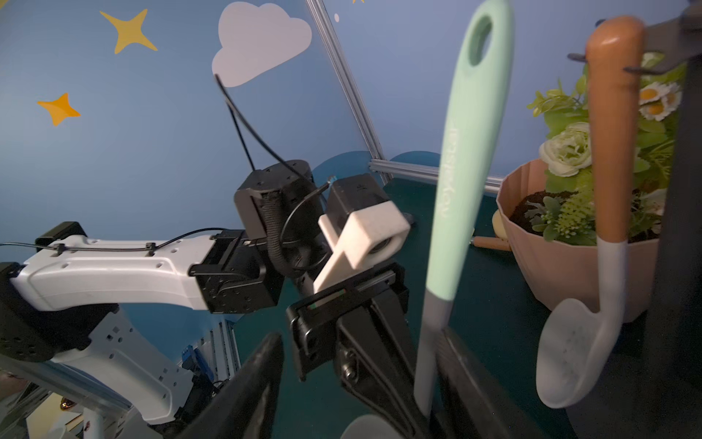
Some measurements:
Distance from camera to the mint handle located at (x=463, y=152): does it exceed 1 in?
Yes.

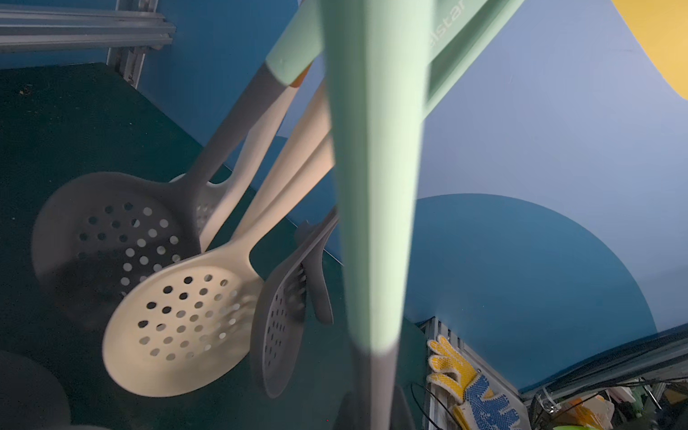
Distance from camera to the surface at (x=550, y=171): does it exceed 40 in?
No.

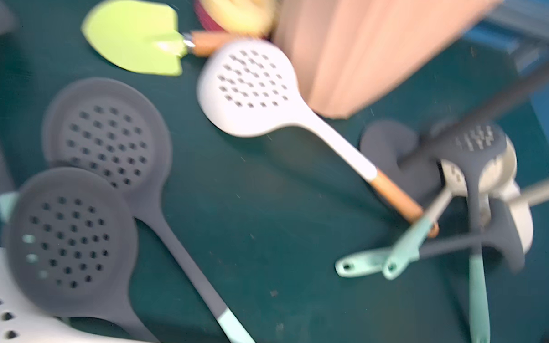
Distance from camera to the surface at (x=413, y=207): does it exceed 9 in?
Yes.

